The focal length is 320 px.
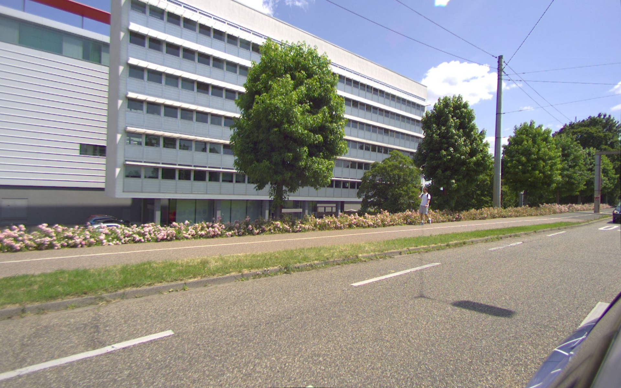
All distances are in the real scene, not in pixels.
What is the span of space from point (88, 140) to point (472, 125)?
4857 cm

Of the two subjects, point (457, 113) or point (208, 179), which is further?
point (208, 179)

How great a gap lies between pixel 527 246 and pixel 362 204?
32.0 metres

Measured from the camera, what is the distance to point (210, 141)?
39202mm

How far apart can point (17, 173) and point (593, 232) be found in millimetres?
56120

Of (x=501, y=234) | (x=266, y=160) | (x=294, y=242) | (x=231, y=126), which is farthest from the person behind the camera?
(x=231, y=126)

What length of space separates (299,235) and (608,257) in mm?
8253

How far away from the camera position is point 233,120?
45.9 feet

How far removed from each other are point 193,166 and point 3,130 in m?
24.7

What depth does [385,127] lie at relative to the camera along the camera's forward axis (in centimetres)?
6339

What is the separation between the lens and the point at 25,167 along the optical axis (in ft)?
135

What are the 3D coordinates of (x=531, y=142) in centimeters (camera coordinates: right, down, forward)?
(1841, -374, 2625)

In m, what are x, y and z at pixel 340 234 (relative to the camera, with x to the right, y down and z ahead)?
(1.21, 1.52, 11.44)

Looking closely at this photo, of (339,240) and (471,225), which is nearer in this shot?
(339,240)

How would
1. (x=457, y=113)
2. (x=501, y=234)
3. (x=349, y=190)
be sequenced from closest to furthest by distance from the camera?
(x=501, y=234) → (x=457, y=113) → (x=349, y=190)

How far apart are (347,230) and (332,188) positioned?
39.8m

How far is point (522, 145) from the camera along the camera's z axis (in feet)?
87.5

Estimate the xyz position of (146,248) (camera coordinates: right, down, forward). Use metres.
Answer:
(-4.10, 1.44, 8.23)

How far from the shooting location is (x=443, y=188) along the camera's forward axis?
2047cm

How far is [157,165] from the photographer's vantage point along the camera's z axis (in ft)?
112

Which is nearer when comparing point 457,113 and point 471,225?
point 471,225

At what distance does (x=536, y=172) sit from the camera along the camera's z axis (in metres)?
25.9

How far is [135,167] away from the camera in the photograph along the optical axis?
112 ft
